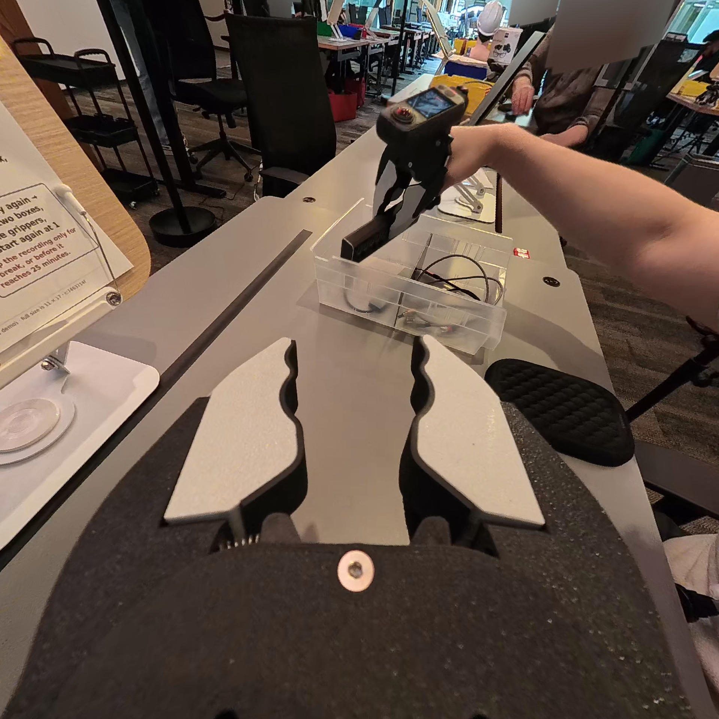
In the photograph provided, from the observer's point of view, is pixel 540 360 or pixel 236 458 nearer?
pixel 236 458

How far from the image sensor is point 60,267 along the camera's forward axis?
245 millimetres

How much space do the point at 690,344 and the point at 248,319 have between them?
7.644ft

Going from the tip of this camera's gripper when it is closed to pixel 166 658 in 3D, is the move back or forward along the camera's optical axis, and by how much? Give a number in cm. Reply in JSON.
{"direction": "back", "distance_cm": 10.4}

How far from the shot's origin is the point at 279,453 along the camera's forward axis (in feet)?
0.241

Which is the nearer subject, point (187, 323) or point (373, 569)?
point (373, 569)

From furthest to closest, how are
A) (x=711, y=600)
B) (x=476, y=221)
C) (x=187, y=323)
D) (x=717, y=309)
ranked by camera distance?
(x=476, y=221) → (x=187, y=323) → (x=717, y=309) → (x=711, y=600)

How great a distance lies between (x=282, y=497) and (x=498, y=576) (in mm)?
45

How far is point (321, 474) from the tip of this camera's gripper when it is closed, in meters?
0.228

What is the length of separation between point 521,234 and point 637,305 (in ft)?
5.414

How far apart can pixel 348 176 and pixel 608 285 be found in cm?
195.7

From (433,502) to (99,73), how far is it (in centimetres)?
254.6

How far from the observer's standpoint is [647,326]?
173.4 cm

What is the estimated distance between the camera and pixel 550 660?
41 mm

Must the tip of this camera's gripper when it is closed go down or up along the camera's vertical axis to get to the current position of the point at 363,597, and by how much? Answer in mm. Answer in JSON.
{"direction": "down", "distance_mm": 45}

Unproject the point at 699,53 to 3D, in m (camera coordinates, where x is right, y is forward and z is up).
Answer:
(1.559, 1.382, 1.403)

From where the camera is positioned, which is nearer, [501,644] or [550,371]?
[501,644]

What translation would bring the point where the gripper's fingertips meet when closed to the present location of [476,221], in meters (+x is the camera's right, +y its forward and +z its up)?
(0.333, 0.715, 0.386)

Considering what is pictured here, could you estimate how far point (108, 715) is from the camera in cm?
3.6

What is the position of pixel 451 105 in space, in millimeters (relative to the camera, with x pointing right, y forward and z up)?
(102, 335, 282)

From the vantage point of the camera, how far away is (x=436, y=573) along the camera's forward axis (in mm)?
49

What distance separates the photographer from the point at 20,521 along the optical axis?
0.267 meters

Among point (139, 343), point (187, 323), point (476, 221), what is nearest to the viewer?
point (139, 343)

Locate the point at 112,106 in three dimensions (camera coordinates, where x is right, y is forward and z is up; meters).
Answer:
(-2.764, 3.371, 2.822)

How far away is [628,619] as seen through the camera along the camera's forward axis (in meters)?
0.048

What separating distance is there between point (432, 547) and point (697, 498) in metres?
0.690

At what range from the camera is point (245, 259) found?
57.2 centimetres
